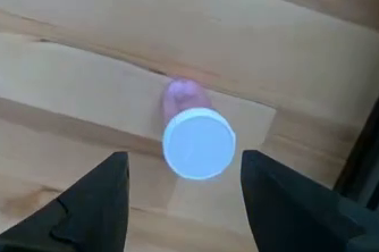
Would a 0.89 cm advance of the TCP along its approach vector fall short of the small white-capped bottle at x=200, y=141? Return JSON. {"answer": true}
